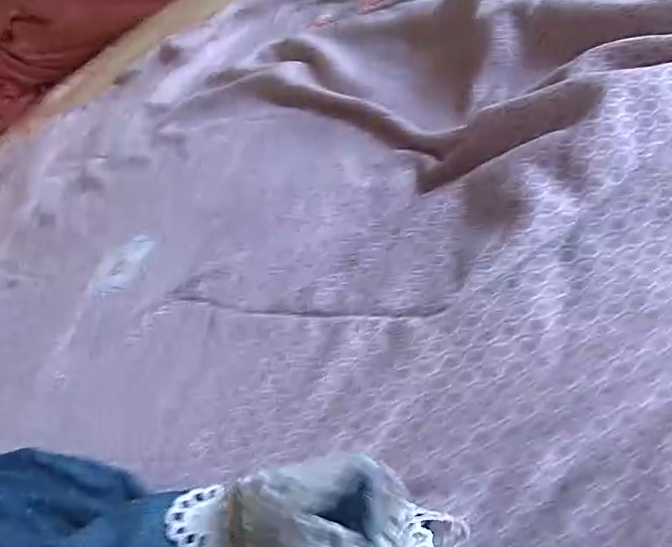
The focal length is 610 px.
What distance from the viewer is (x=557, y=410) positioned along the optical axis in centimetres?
12.6

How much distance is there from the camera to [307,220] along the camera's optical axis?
9.47 inches

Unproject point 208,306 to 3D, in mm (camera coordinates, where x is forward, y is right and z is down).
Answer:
(232, -49, 12)

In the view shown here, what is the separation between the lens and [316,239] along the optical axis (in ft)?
0.745

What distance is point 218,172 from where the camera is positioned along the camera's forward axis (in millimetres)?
317

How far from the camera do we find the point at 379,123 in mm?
270

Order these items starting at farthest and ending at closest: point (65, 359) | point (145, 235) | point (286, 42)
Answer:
point (286, 42), point (145, 235), point (65, 359)

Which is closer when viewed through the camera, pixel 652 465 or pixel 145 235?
pixel 652 465

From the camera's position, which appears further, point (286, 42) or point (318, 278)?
point (286, 42)

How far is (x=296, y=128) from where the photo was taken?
311mm

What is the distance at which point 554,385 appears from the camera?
0.130m

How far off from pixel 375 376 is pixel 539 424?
4.6cm

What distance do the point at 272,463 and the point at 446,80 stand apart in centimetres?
18.7

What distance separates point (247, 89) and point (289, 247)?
0.185 m

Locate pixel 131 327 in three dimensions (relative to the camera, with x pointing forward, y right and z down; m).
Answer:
(0.260, -0.090, 0.021)

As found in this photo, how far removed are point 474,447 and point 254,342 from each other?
0.088 metres

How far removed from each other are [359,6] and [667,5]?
258mm

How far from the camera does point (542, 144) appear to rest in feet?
0.553

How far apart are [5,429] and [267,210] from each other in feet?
0.547

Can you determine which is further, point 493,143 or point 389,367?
point 493,143

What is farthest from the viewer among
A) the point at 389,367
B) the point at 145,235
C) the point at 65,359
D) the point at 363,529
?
the point at 145,235

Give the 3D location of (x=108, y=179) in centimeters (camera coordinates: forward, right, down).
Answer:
(40.2, -15.5, -7.0)

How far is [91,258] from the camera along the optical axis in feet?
1.101
